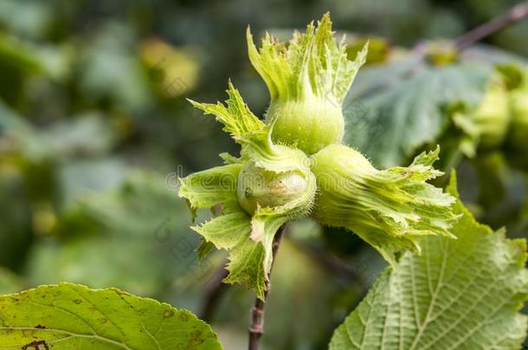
[request] how far away is the green leaf at pixel 407,105 from the twig at pixel 214,293
[reply] 3.5in.
[request] Which is farther from the spot the photo was taken from, the twig at pixel 214,293 or the unripe nut at pixel 306,123?
[reply] The twig.
[request] Distance from camera: which is greater, the green leaf at pixel 407,105 or the point at 486,276?
[reply] The green leaf at pixel 407,105.
[request] From where this photo was taken, how far away is the point at 156,264?
[reply] 17.7in.
[request] What is the direct line distance between the point at 36,295 and the unripe nut at pixel 306,123?
[reply] 2.9in.
[request] Report the depth value at the point at 36,295.
[reply] 9.9in.
[request] Estimate the camera's range to the point at 409,62.
[reply] 15.8in.
